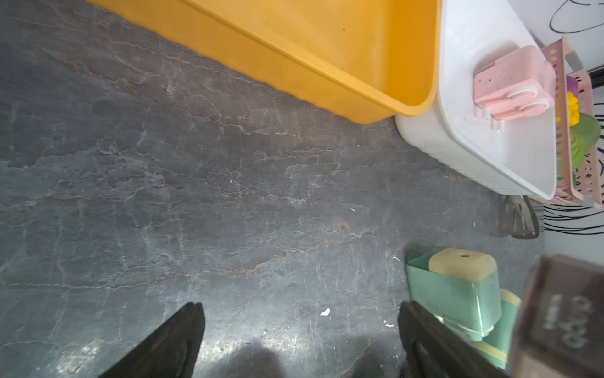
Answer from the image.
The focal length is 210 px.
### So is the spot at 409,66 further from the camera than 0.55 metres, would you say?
no

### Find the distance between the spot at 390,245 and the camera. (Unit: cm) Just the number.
26.5

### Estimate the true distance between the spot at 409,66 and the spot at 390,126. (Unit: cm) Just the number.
6.9

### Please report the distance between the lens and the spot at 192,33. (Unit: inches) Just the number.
5.5

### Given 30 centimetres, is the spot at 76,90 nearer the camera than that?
yes

